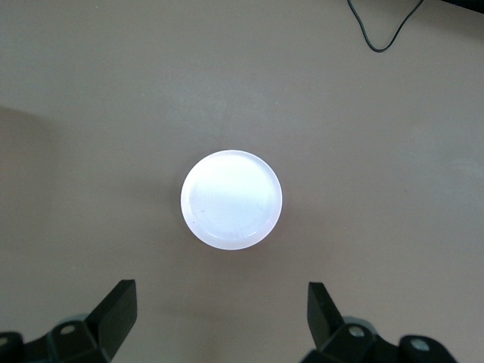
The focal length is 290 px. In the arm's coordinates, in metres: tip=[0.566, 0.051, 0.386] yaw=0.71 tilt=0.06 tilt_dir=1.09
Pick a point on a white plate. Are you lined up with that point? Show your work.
White plate: pixel (231, 190)
Where the gripper would land: (224, 195)
Offset right in the image ≈ 0.012 m
Offset up in the image ≈ 0.009 m
Image right, in the arm's axes = (cos(yaw), sin(yaw)) = (cos(0.71), sin(0.71)) = (0.758, 0.652)
Image up, in the arm's axes = (-sin(yaw), cos(yaw)) = (-0.652, 0.758)
Move = offset right × image right + offset up × image up = 0.012 × (0.758, 0.652) + 0.009 × (-0.652, 0.758) = (0.003, 0.015) m
New position = tip + move = (0.566, 0.051) + (0.003, 0.015) = (0.569, 0.066) m
Length of the move = √(0.003² + 0.015²) = 0.015 m
Lined up (within 0.02 m)? 0.015 < 0.02, so yes
